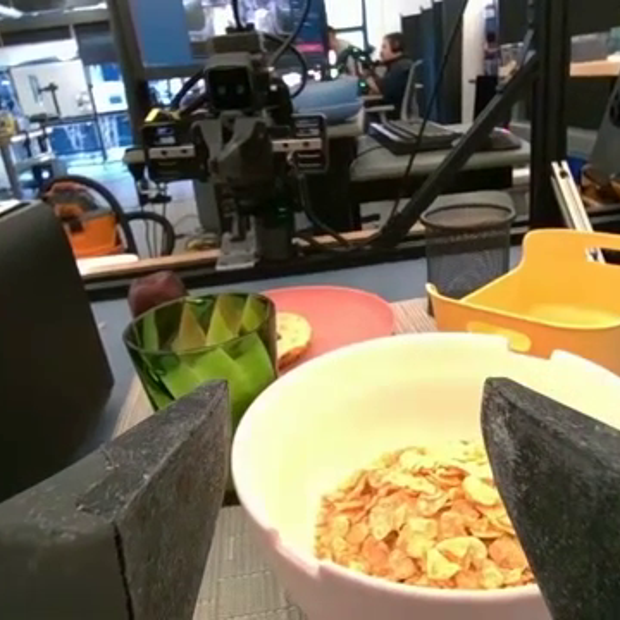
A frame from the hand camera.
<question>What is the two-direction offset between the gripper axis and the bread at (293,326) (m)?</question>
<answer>left: 0.028m, down: 0.134m</answer>
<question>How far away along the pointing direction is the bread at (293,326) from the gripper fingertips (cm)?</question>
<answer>around 39.3cm</answer>
